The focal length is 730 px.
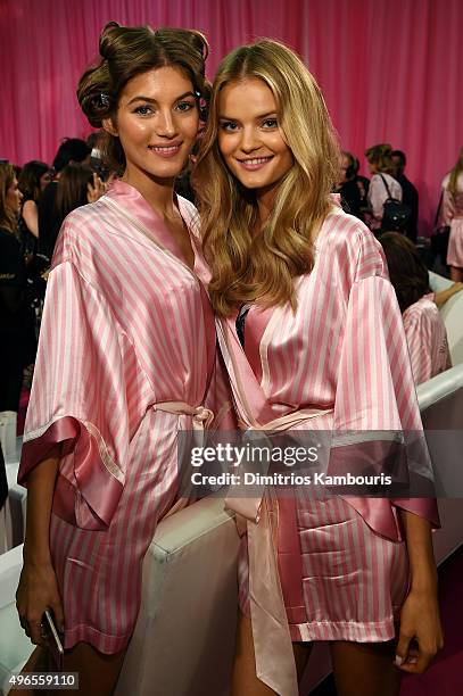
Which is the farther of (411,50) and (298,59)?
(411,50)

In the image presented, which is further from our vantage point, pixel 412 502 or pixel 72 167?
pixel 72 167

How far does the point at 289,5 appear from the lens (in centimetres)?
706

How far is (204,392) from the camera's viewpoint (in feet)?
5.16

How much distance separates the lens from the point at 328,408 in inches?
56.7

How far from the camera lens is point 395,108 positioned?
22.5 feet

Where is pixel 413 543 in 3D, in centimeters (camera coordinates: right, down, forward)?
(34, 36, 136)

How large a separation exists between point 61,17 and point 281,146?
8640mm

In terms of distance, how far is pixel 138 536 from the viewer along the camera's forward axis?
4.55 ft

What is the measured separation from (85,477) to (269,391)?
391mm

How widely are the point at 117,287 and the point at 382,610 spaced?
31.0 inches

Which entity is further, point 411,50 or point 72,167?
point 411,50

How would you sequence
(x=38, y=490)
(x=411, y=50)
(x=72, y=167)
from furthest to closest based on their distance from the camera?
(x=411, y=50) > (x=72, y=167) > (x=38, y=490)

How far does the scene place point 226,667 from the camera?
160 centimetres

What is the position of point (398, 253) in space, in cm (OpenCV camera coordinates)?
(64, -36, 280)

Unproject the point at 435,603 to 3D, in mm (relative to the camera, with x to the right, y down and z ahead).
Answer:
(378, 474, 1360)

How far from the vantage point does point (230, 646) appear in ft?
5.19

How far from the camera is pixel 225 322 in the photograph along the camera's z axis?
1525 millimetres

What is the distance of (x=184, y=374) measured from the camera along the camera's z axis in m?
1.49

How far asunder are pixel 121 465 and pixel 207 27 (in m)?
7.27

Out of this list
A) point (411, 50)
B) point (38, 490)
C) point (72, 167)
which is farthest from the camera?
point (411, 50)

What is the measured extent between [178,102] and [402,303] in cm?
151

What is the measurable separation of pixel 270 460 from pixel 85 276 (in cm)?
51
